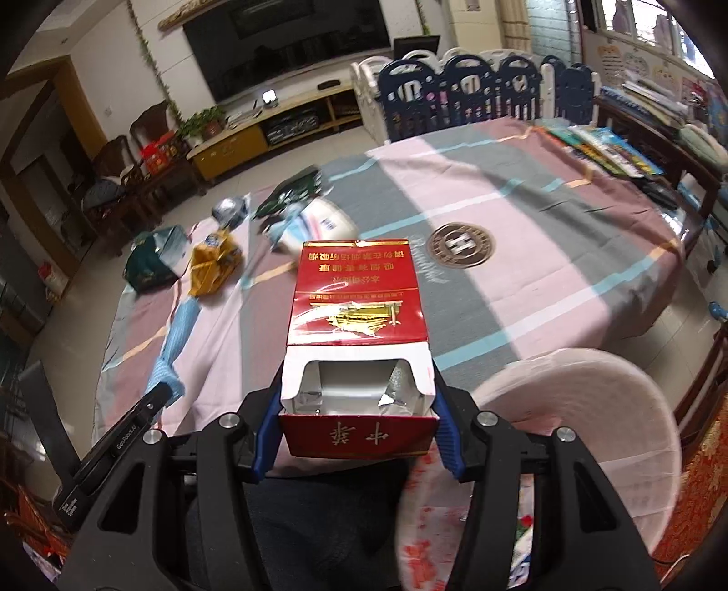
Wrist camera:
[INFO] measured distance the point at (366, 186) to the striped tablecloth located at (523, 255): 29 cm
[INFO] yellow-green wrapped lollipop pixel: not in this picture
[INFO] farther item, the point at (368, 279) vs the point at (456, 394): the point at (368, 279)
[INFO] deeper of the point at (412, 424) and the point at (199, 142): the point at (199, 142)
